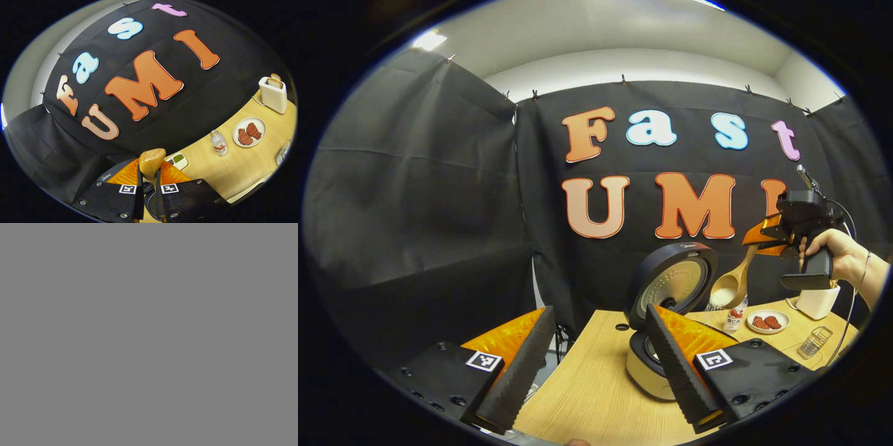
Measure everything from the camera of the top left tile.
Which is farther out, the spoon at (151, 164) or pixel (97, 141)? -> pixel (97, 141)
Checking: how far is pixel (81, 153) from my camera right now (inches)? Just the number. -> 24.9
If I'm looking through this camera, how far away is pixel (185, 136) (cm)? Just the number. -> 56.1
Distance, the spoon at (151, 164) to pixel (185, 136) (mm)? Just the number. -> 523
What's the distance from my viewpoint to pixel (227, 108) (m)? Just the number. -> 0.456
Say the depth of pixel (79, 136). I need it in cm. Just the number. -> 70.1
